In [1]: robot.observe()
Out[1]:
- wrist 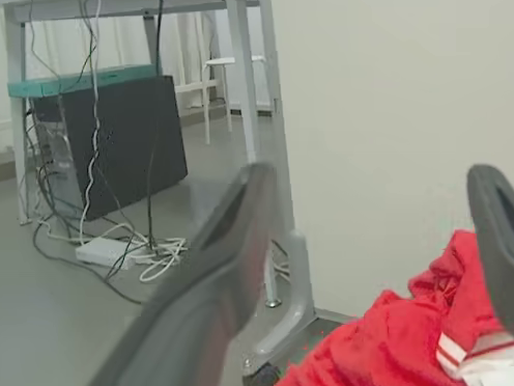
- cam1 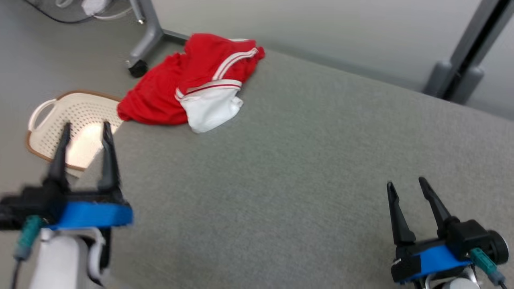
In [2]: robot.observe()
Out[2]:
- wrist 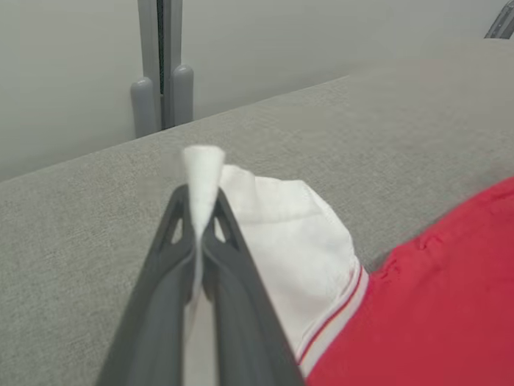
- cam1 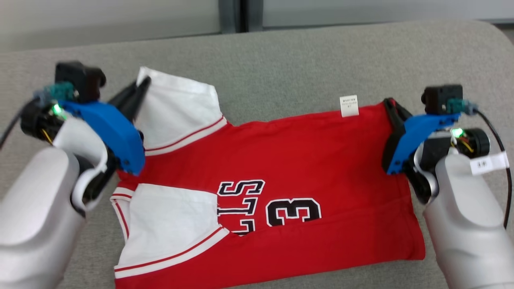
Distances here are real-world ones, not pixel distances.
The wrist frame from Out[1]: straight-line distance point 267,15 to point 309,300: 59cm
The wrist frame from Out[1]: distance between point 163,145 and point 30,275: 65cm
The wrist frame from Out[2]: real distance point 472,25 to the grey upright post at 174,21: 83cm
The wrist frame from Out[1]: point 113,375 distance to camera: 7cm
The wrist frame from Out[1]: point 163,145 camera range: 222cm
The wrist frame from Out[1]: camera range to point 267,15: 89cm
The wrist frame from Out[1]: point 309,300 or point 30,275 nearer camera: point 309,300
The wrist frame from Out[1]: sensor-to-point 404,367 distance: 35cm
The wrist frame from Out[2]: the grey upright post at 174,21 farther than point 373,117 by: 16cm
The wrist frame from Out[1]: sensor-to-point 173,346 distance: 7cm
